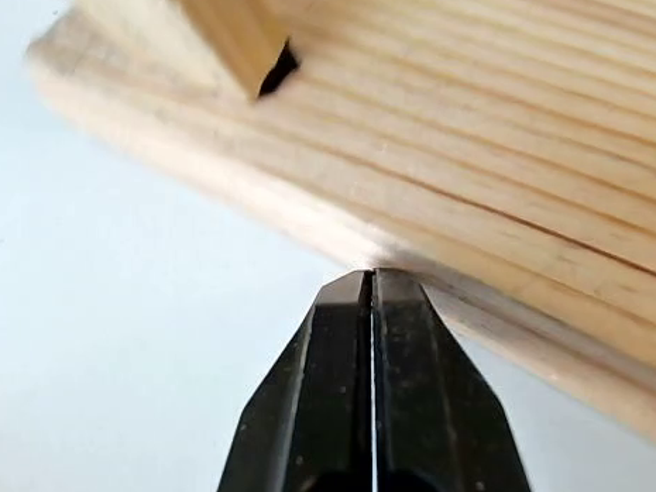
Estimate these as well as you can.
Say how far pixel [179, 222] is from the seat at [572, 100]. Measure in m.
0.101 m.
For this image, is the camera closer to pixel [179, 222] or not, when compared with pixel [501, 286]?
No.
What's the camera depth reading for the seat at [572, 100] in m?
0.099 m.
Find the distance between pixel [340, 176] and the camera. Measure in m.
0.098 m.
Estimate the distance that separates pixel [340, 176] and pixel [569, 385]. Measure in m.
0.065 m.
